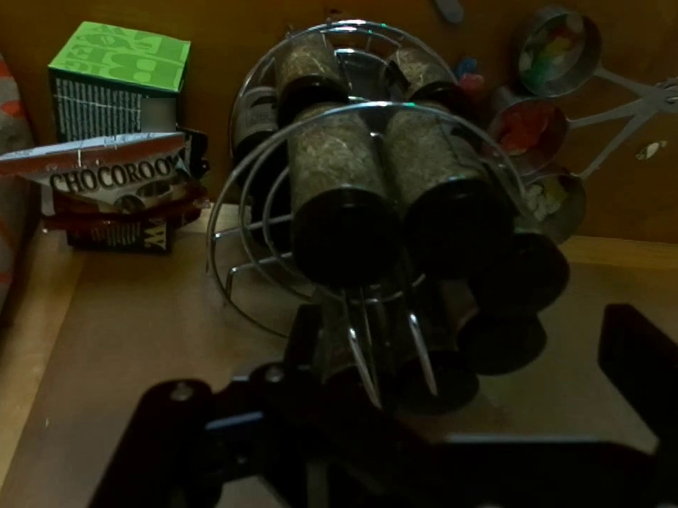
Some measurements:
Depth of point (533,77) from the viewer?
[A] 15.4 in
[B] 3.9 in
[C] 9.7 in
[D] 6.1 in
A
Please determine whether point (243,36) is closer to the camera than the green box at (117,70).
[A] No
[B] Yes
A
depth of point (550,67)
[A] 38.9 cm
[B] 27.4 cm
A
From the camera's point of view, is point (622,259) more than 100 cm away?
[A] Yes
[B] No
B
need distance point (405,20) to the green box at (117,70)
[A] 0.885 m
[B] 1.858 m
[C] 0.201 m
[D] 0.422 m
C
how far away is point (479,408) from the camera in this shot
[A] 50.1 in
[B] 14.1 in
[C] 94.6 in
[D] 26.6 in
B
